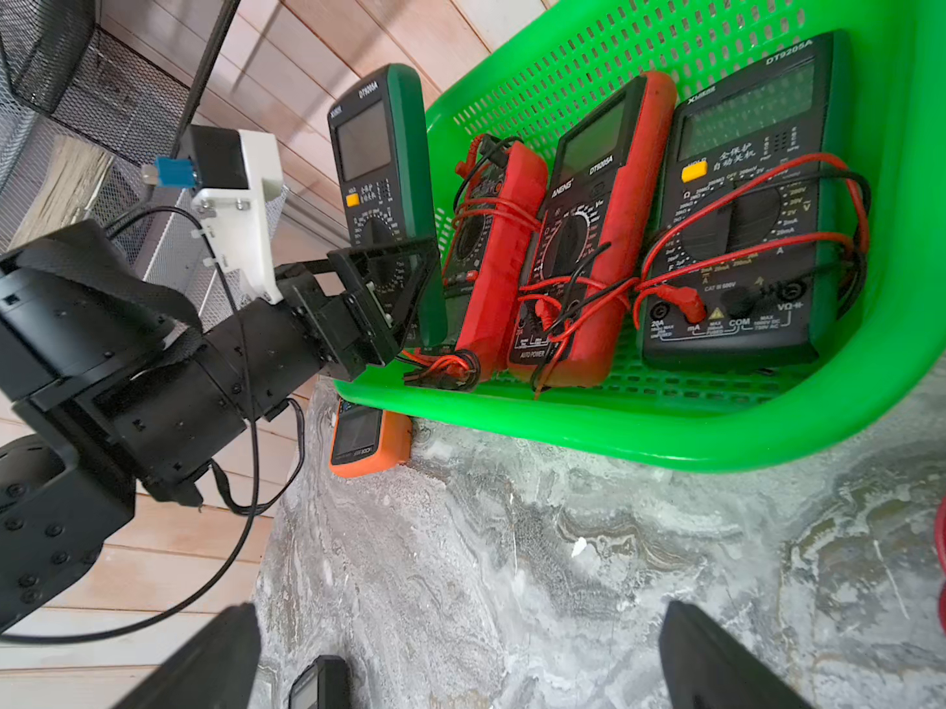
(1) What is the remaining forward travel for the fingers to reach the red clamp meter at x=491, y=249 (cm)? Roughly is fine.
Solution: 27 cm
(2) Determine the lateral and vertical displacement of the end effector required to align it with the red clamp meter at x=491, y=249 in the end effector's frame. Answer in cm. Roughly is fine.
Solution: 2 cm right, 3 cm up
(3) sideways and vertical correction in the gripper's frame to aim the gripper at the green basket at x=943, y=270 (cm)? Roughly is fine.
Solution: 12 cm right, 6 cm up
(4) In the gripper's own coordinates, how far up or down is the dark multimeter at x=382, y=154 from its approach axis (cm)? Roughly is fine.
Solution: 9 cm up
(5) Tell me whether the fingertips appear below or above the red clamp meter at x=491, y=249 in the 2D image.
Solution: below
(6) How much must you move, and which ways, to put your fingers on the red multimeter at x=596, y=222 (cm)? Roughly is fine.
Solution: 8 cm right, 5 cm up, 22 cm forward
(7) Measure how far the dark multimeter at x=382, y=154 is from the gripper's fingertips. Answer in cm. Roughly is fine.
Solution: 23 cm
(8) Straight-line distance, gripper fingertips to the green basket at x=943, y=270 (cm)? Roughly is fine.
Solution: 15 cm
